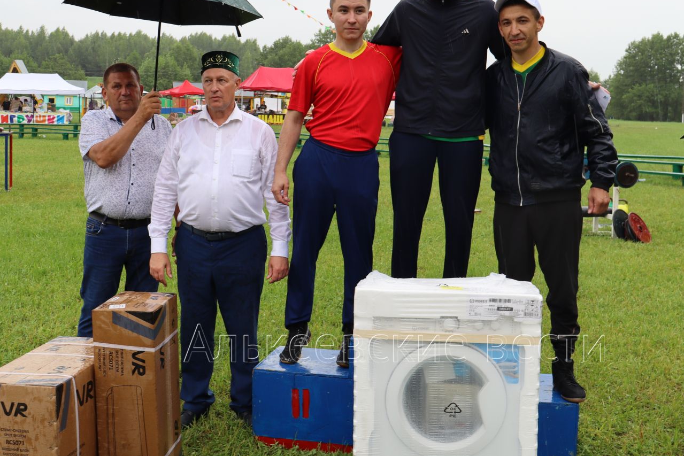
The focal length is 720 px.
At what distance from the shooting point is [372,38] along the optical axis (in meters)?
4.18

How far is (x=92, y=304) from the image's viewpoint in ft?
13.7

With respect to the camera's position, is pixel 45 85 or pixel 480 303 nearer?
pixel 480 303

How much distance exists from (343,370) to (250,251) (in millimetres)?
833

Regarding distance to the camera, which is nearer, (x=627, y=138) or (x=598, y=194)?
(x=598, y=194)

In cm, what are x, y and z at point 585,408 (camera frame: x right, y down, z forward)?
(148, 109, 445)

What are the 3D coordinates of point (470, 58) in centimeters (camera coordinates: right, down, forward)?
(70, -92, 388)

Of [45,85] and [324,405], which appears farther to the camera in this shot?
[45,85]

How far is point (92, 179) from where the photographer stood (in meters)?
4.21

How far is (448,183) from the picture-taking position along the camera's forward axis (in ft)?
13.2

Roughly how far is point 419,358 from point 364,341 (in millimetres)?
237

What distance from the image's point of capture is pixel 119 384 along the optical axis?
11.1 ft

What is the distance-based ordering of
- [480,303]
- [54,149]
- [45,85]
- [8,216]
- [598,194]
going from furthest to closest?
[45,85] → [54,149] → [8,216] → [598,194] → [480,303]

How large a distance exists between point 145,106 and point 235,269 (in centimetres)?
104

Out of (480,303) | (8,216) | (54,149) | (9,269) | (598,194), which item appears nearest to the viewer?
(480,303)

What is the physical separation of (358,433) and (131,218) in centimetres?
192

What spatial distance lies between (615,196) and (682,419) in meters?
6.35

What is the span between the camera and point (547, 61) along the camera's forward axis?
12.4ft

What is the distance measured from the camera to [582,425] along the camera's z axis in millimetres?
4236

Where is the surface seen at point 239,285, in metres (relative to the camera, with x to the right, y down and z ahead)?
(-0.57, 0.32, 4.03)

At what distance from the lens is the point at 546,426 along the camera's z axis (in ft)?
12.5

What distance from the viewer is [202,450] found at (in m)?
3.90

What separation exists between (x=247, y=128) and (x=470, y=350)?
5.88 ft
